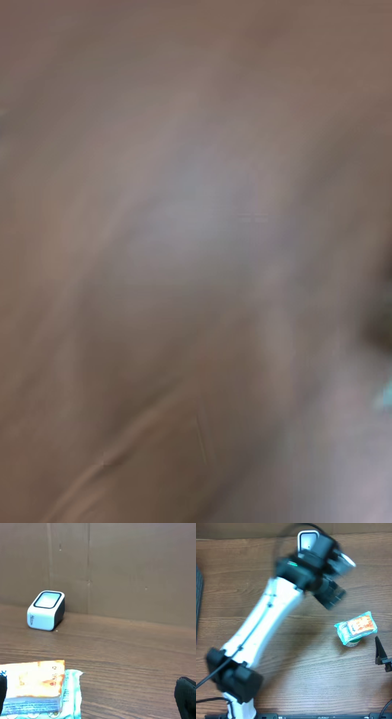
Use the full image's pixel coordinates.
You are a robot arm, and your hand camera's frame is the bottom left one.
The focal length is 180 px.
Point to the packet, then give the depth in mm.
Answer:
(36, 685), 162 mm

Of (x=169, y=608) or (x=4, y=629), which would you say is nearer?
(x=4, y=629)

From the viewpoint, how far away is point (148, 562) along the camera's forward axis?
54.3 centimetres

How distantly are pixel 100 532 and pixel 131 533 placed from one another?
9.5 cm

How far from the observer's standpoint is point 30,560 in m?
0.624

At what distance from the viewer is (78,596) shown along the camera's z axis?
63.9 centimetres

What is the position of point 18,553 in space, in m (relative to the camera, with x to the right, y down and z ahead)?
(-0.289, -0.244, 0.625)

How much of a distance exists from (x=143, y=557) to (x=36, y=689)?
50.0cm

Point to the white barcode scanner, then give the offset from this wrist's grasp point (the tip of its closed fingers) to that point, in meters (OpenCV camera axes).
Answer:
(46, 609), offset (-0.150, -0.067, 0.422)

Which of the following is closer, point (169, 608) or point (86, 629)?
point (86, 629)

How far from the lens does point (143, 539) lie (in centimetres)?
52.1

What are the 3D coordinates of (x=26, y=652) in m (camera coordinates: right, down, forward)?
(-0.175, 0.077, 0.427)

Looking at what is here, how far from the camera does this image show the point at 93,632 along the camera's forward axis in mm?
535

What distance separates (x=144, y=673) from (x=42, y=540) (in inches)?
20.50

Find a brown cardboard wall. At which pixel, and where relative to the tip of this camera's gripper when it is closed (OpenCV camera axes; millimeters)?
(164, 572), offset (207, -184, 450)

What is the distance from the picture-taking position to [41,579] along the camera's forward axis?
646 millimetres

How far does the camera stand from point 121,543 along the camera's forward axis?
1.766 ft

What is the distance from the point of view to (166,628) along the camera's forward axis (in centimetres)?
58.1

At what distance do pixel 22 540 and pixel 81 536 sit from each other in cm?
21.8

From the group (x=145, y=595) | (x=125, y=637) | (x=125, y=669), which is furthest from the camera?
(x=145, y=595)
